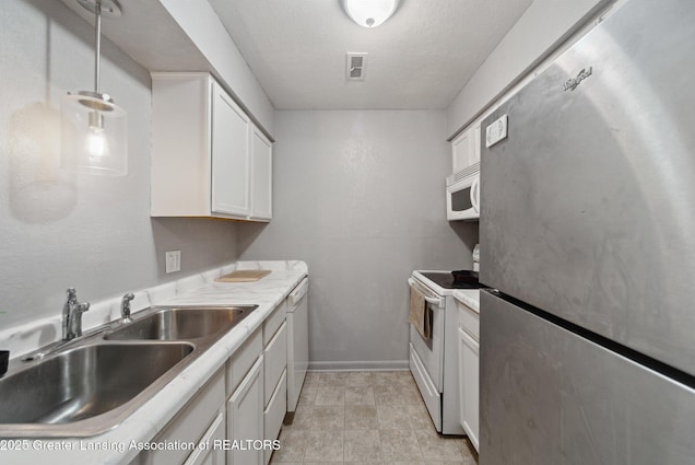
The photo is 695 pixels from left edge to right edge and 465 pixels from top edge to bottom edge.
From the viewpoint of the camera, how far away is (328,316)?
8.50 feet

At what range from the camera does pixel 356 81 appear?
212 centimetres

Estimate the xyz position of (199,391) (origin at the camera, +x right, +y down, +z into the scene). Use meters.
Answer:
(-0.43, 0.46, 0.79)

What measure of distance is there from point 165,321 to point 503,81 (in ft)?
7.54

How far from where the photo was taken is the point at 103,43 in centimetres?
117

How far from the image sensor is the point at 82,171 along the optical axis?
0.99m

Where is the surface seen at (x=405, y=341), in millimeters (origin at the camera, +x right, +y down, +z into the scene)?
(555, 1036, 2581)

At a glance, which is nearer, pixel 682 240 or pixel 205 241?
pixel 682 240

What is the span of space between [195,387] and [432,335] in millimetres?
1552

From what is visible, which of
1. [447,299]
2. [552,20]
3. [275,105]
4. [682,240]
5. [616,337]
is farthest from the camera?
[275,105]

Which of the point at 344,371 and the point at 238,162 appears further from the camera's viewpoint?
the point at 344,371

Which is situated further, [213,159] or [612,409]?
[213,159]

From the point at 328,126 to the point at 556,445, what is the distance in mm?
2578

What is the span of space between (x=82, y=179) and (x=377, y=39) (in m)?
1.67

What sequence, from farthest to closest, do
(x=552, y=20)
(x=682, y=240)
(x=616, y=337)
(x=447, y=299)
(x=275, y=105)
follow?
(x=275, y=105), (x=447, y=299), (x=552, y=20), (x=616, y=337), (x=682, y=240)

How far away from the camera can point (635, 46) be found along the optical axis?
43cm

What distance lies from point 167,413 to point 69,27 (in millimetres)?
1384

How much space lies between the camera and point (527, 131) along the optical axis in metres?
0.67

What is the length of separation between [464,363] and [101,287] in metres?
1.86

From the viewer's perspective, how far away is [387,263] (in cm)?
261

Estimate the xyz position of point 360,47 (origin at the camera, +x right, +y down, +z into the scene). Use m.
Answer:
(0.08, -1.17, 1.73)

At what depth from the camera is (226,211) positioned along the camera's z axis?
5.40 ft

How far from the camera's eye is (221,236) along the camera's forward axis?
7.38 ft
